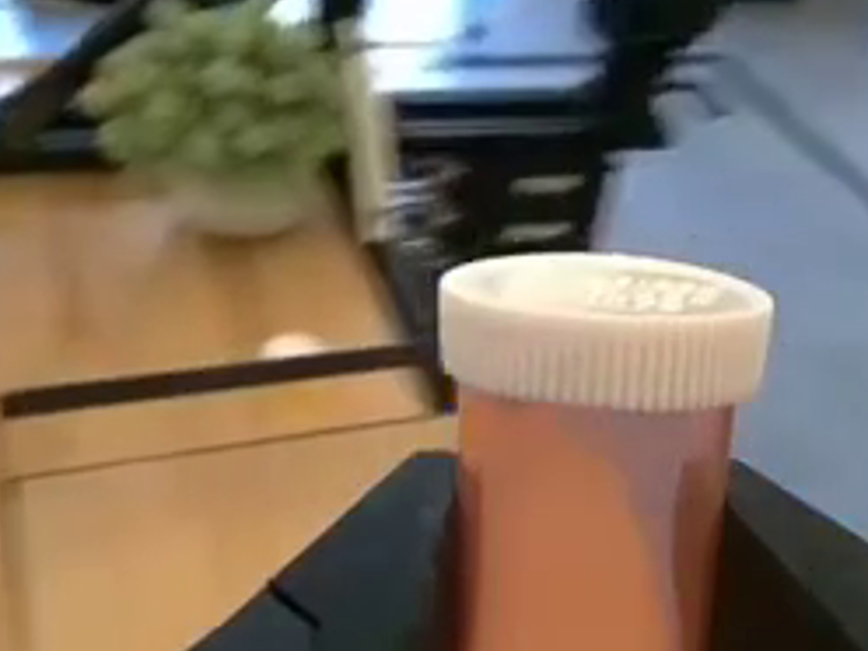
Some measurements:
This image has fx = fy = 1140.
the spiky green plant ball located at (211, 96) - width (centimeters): 10.3
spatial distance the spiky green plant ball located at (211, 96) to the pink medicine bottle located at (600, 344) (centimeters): 61.3
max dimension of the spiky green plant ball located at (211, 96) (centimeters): 15.5
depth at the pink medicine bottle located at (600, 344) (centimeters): 9.1
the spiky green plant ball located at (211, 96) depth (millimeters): 665
